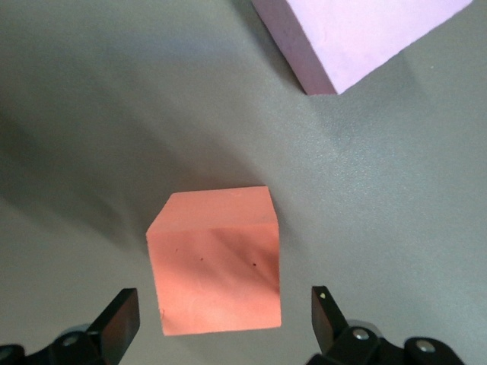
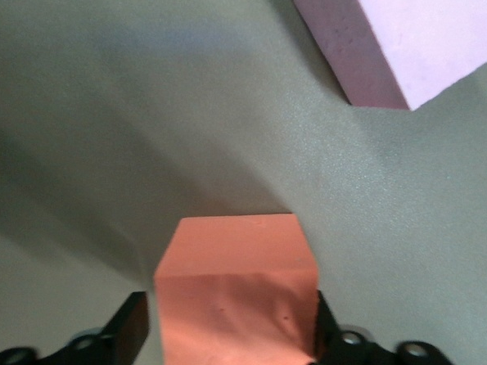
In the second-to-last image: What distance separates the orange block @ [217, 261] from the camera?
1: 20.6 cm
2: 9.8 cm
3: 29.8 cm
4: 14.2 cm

4

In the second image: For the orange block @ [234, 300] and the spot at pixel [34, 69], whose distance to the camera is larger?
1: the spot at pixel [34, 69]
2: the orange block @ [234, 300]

1

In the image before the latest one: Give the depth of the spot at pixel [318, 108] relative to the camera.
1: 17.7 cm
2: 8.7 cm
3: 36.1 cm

1

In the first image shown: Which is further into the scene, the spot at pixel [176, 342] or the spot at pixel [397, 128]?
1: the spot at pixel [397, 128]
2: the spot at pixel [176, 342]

2

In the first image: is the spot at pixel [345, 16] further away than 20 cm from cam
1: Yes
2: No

2

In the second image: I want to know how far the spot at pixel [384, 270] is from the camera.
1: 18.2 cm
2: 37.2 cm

1

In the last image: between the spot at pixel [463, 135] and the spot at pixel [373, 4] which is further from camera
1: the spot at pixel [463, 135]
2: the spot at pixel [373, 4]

1

